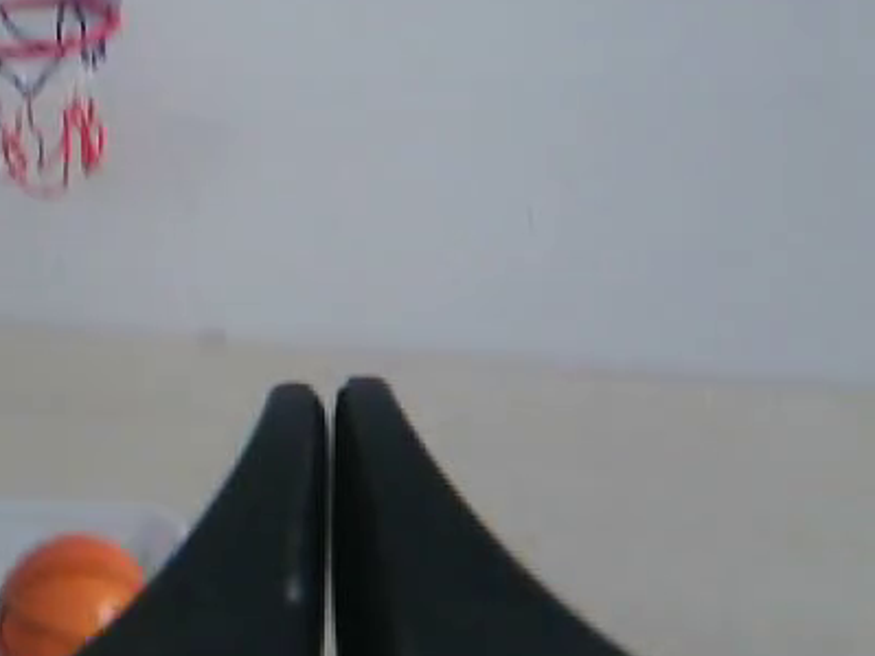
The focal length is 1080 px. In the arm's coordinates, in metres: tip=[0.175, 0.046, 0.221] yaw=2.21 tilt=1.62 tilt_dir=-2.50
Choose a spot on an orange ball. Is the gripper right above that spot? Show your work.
Orange ball: pixel (62, 608)
Going straight down, the gripper lands: below the picture
Offset right in the picture ≈ -0.098 m
Offset up in the picture ≈ 0.237 m
Picture right, in the arm's axes = (cos(yaw), sin(yaw)) = (cos(2.21), sin(2.21)) = (-0.597, 0.803)
Picture up, in the arm's axes = (-sin(yaw), cos(yaw)) = (-0.803, -0.597)
Move = offset right · picture right + offset up · picture up = -0.098 · (-0.597, 0.803) + 0.237 · (-0.803, -0.597) = (-0.132, -0.220) m
Target = tip + move = (0.175, 0.046) + (-0.132, -0.220) = (0.043, -0.174) m
Length of the move = √((-0.132)² + (-0.220)²) = 0.257 m
Lined up (within 0.02 m)? 0.257 ≥ 0.02, so no
